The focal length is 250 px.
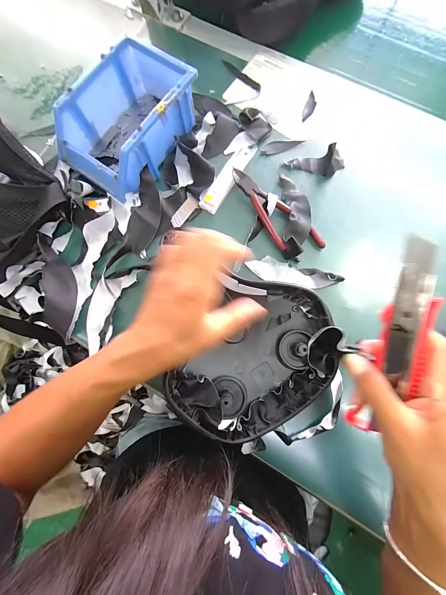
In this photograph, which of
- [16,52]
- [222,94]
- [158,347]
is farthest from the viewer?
[16,52]

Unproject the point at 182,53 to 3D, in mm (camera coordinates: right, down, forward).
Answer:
(-66, -398, 411)

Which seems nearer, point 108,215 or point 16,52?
point 108,215

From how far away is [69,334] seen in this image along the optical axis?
324mm

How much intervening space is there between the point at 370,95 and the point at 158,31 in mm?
364

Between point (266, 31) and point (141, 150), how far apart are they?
31.9cm

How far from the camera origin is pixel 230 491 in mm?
183

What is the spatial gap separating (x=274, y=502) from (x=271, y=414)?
0.706 ft

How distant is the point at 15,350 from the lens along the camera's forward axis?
0.674m

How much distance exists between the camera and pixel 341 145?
1.209 ft

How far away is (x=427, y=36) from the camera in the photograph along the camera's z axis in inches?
16.54

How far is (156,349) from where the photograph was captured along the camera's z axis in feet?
0.657

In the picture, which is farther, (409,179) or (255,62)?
(255,62)

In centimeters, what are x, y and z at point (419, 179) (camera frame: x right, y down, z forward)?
(28.0, -16.8, 35.8)

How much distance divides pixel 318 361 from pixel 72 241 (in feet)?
1.177

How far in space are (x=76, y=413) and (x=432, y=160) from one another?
543mm

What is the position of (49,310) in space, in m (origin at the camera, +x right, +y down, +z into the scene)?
(-0.218, 0.016, 0.316)

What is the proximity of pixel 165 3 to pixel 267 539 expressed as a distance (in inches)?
28.08

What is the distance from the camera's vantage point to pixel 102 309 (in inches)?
12.98

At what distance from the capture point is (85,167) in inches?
13.28

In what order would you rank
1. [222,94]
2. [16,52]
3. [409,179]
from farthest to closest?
1. [16,52]
2. [222,94]
3. [409,179]

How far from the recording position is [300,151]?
14.64 inches

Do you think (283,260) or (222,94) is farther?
(222,94)
